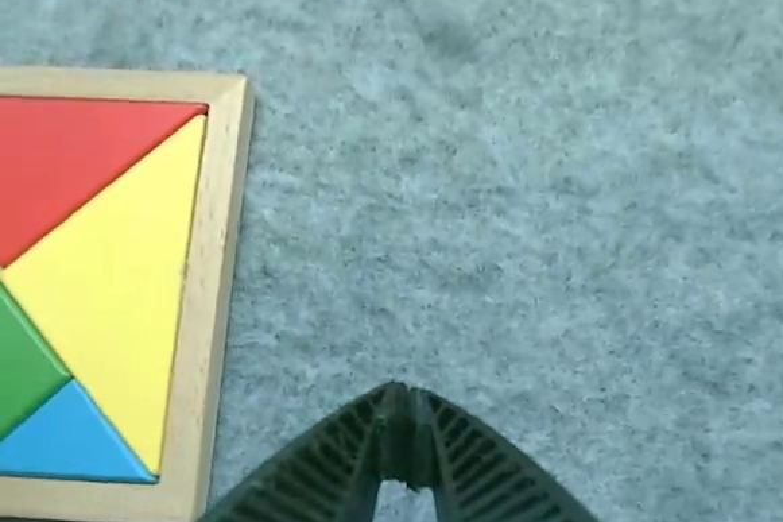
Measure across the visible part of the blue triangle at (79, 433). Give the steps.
Actual size ≈ 2.2 cm
Opposite edges: (77, 479), (82, 388)
Apparent size = √((82 − 77)² + (479 − 388)²) = 91 px
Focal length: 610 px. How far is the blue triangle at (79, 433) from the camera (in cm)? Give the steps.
Depth = focal length × actual size ÷ apparent size = 610 × 2.2 ÷ 91 = 14.7 cm
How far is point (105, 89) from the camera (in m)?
0.167
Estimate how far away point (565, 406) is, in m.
0.155
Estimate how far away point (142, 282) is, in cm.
15.5
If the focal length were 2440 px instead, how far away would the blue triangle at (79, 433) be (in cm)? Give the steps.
Depth = focal length × actual size ÷ apparent size = 2440 × 2.2 ÷ 91 = 59.0 cm
